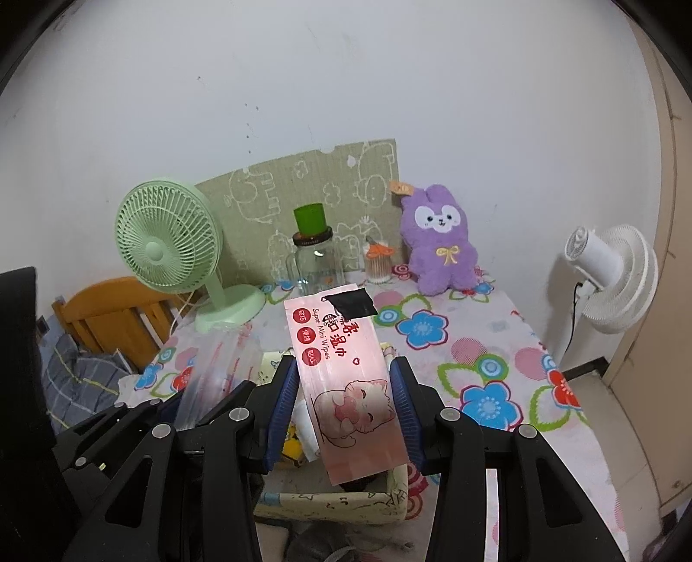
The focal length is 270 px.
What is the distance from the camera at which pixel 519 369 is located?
287mm

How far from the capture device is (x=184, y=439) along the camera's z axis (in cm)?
6.5

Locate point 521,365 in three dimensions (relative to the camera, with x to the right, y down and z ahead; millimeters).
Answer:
(238, 93, 292)

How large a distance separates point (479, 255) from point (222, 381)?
61.5 centimetres

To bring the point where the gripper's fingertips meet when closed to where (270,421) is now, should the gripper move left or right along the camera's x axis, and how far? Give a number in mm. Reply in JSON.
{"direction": "left", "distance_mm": 24}

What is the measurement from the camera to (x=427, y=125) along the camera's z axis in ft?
1.441

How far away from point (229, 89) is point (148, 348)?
84.5 centimetres

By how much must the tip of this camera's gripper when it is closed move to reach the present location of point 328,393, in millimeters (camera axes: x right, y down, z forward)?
(-8, 5, -19)

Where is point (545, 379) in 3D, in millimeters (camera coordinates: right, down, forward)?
(261, 108, 261)

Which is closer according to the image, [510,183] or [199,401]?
[199,401]

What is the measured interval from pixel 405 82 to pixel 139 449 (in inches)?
23.89

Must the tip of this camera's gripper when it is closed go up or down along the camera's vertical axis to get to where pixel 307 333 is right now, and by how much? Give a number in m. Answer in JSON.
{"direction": "up", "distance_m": 0.020}

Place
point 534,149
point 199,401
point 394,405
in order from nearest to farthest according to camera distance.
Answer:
point 394,405, point 199,401, point 534,149

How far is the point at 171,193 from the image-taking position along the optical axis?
1.045 feet

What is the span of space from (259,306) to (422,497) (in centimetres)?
46.3

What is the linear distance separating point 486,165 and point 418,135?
167 mm

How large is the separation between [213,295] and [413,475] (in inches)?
19.29

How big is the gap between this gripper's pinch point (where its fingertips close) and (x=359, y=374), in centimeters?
1.7

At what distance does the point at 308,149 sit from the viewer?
18.79 inches

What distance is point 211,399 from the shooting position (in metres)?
0.139

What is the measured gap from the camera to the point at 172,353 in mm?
449

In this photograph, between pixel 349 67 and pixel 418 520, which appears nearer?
pixel 418 520

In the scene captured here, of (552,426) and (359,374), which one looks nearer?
(359,374)

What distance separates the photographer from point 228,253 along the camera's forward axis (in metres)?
0.600

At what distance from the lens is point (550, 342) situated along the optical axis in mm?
728

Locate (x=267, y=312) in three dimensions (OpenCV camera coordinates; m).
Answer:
(-0.155, 0.032, 0.524)

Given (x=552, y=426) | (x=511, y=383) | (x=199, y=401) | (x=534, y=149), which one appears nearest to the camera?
(x=199, y=401)
